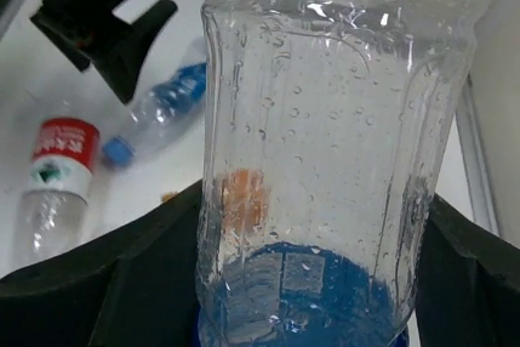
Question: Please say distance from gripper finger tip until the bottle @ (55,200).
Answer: 41.9 centimeters

